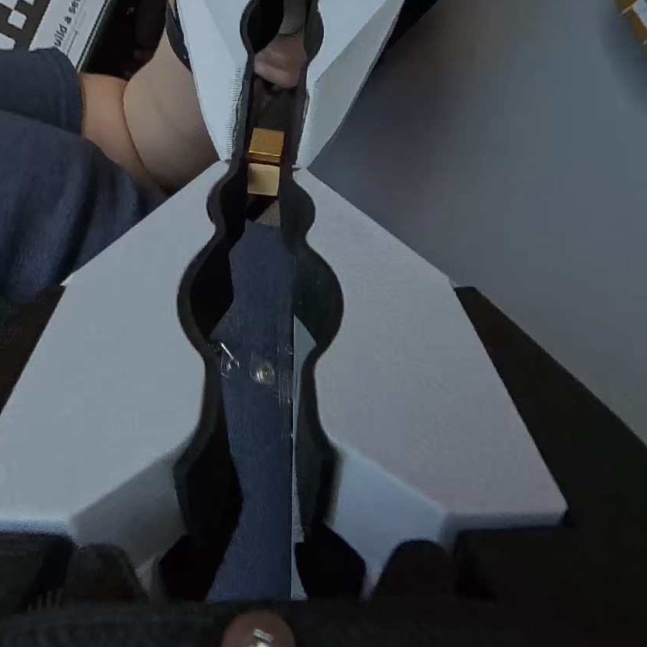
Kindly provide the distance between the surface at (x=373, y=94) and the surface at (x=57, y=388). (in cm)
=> Approximately 27.3 centimetres.
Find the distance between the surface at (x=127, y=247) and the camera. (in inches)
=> Approximately 4.0 inches.
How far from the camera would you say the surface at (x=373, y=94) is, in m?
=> Approximately 0.312 metres.
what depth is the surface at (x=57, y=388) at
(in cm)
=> Approximately 7.8 centimetres.
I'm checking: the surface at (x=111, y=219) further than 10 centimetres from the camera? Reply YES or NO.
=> YES.
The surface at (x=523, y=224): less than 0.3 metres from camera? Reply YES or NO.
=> YES.
